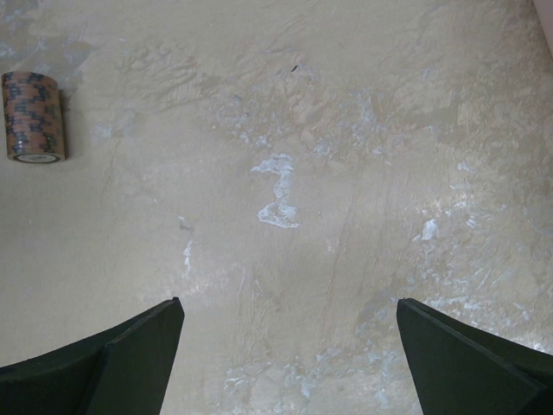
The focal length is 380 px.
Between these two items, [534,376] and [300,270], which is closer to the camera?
[534,376]

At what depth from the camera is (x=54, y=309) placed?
32.9 centimetres

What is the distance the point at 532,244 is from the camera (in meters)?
0.253

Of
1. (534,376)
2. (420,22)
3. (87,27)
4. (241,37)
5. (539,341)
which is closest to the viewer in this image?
(534,376)

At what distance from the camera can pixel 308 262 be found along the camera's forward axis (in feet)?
0.936

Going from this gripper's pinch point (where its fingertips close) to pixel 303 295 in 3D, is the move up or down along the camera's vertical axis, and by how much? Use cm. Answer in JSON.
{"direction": "down", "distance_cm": 2.9}

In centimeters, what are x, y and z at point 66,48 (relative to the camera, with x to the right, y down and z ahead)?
(-19.0, -14.4, 34.8)

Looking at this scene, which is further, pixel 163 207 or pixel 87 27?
pixel 87 27

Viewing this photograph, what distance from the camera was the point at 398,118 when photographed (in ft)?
0.918

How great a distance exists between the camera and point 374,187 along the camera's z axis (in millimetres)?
280

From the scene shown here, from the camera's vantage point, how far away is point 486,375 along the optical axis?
78mm

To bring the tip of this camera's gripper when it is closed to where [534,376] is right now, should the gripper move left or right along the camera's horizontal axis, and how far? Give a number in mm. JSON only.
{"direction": "right", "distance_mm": 41}

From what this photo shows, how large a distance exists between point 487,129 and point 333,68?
0.409ft

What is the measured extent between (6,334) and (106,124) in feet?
0.668

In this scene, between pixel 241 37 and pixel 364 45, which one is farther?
pixel 241 37

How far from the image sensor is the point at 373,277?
0.900ft

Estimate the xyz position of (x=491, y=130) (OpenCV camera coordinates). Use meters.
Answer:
(0.157, -0.056, 0.265)

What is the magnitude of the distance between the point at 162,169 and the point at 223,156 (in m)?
0.054

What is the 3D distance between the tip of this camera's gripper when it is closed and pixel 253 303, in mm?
152

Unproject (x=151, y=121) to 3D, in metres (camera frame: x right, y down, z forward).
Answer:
(-0.105, -0.073, 0.324)

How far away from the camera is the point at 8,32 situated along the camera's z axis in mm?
363

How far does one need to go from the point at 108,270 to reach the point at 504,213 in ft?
1.029

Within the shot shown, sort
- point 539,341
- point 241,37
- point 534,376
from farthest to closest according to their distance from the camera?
point 241,37 > point 539,341 > point 534,376

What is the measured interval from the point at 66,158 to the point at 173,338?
0.876 feet

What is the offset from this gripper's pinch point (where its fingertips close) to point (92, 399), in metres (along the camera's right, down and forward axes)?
(-0.044, 0.003, -0.066)

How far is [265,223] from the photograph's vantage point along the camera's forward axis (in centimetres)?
29.5

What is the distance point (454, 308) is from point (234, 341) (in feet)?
0.545
